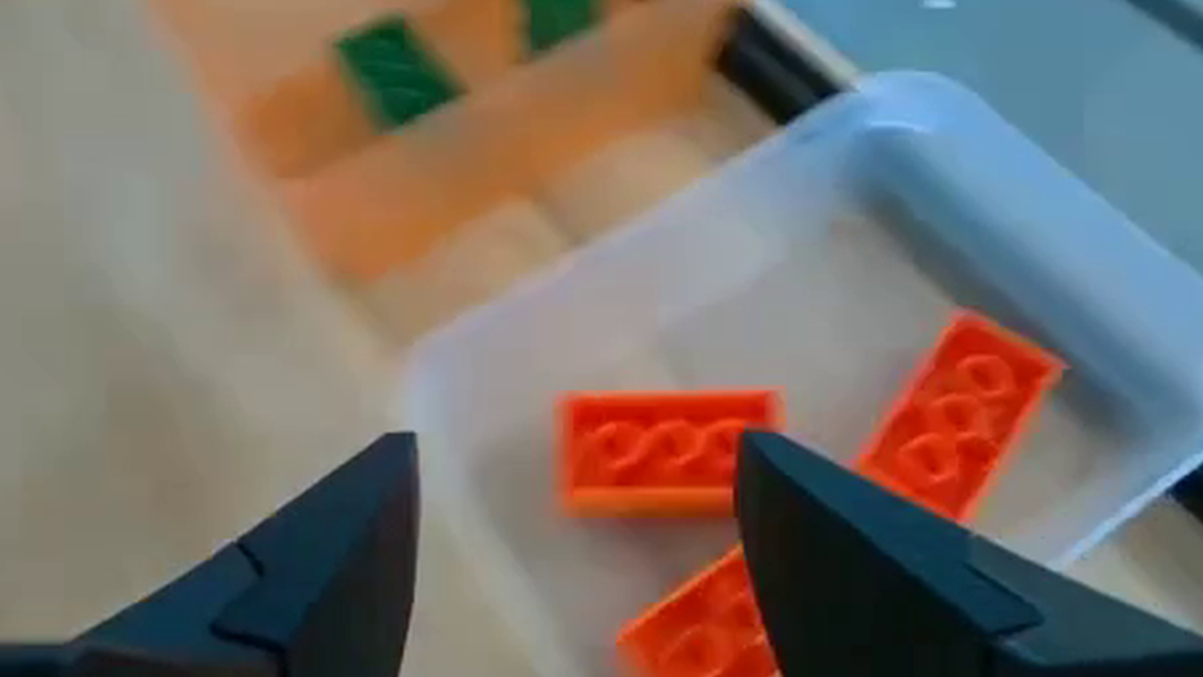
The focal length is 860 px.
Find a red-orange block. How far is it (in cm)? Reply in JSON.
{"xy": [643, 439], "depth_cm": 24.7}
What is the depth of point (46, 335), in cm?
30.5
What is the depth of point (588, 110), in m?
0.305
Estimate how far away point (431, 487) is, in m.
0.270
